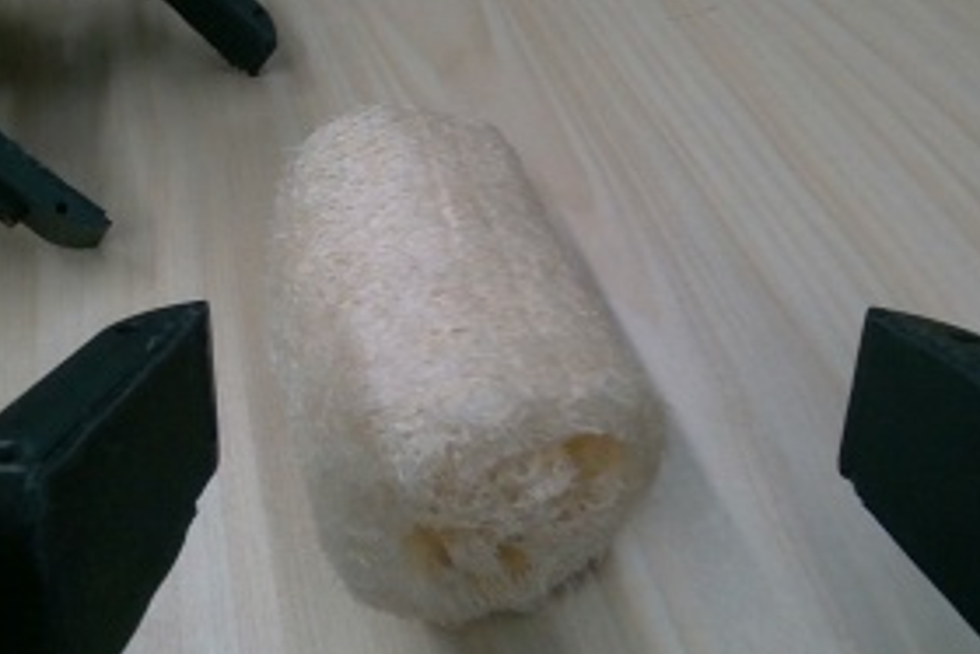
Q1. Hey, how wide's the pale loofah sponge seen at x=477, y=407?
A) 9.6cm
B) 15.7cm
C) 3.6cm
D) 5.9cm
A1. D)

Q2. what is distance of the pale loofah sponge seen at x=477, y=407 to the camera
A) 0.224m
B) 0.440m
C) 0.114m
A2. C)

